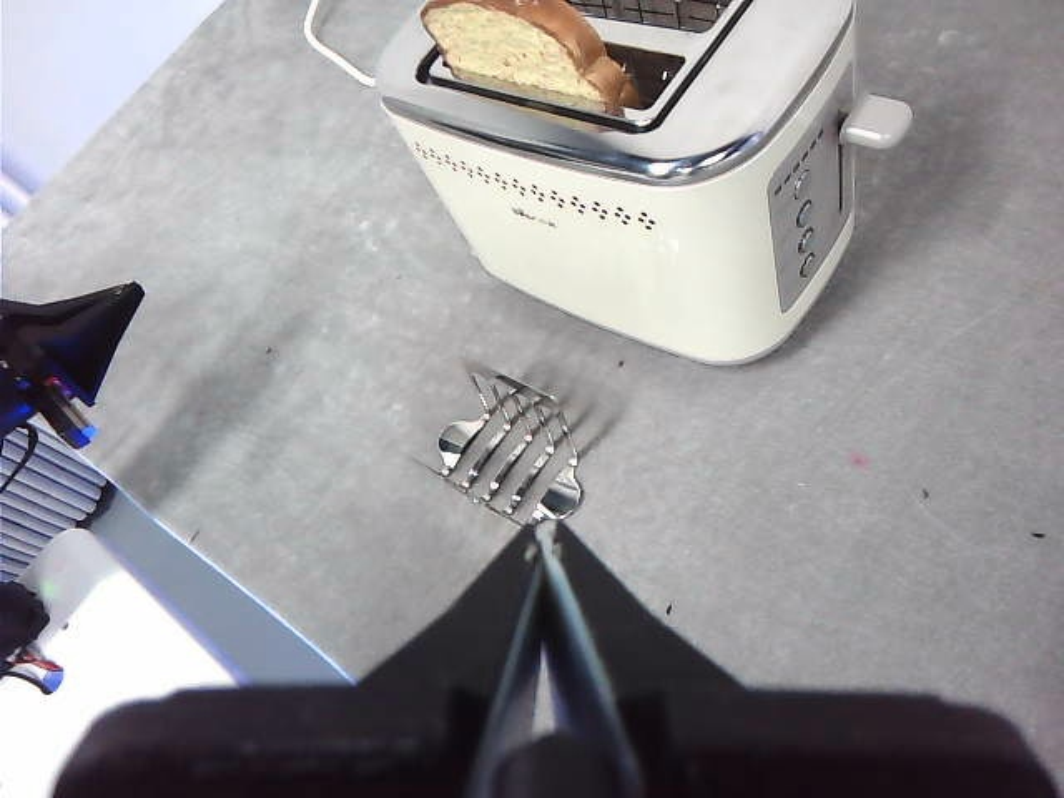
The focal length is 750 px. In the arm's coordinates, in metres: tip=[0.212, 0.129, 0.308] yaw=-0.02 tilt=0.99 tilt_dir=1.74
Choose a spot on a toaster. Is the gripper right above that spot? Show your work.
Toaster: pixel (682, 220)
Spot straight below the gripper: (709, 797)
Offset right in the picture ≈ 0.027 m (as if seen from straight overhead; perspective puts the point's pixel left of the landing spot)
Offset up in the picture ≈ 0.217 m
Picture right, in the arm's axes = (cos(yaw), sin(yaw)) = (cos(-0.02), sin(-0.02)) = (1.000, -0.020)
Picture up, in the arm's axes = (-sin(yaw), cos(yaw)) = (0.020, 1.000)
Move = offset right × picture right + offset up × picture up = 0.027 × (1.000, -0.020) + 0.217 × (0.020, 1.000) = (0.031, 0.216) m
Target = tip + move = (0.212, 0.129) + (0.031, 0.216) = (0.243, 0.345) m
Distance to move = √(0.031² + 0.216²) = 0.218 m
Lined up (within 0.02 m)? 0.218 ≥ 0.02, so no
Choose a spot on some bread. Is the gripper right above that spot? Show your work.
Bread: pixel (534, 49)
Spot straight below the gripper: (709, 797)
Offset right in the picture ≈ -0.028 m
Offset up in the picture ≈ 0.282 m
Picture right, in the arm's axes = (cos(yaw), sin(yaw)) = (cos(-0.02), sin(-0.02)) = (1.000, -0.020)
Picture up, in the arm's axes = (-sin(yaw), cos(yaw)) = (0.020, 1.000)
Move = offset right × picture right + offset up × picture up = -0.028 × (1.000, -0.020) + 0.282 × (0.020, 1.000) = (-0.022, 0.283) m
Target = tip + move = (0.212, 0.129) + (-0.022, 0.283) = (0.190, 0.412) m
Distance to move = √((-0.022)² + 0.283²) = 0.284 m
Lined up (within 0.02 m)? 0.284 ≥ 0.02, so no
